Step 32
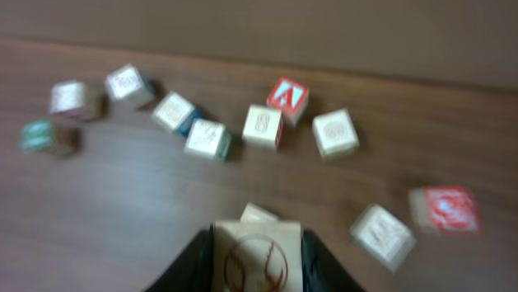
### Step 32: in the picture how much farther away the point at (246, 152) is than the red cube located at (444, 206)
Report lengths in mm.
65 millimeters

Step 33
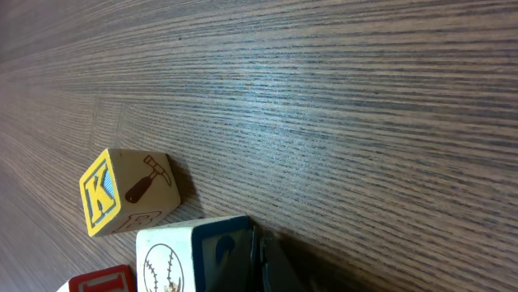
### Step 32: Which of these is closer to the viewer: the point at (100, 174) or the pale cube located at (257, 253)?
the pale cube located at (257, 253)

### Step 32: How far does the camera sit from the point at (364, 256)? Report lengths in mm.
230 millimeters

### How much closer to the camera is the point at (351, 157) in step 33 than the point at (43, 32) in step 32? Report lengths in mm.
245 millimeters

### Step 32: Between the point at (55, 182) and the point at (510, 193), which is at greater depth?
the point at (55, 182)

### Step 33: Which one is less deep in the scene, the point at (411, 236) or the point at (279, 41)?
the point at (411, 236)

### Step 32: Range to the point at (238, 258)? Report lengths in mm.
86 millimeters

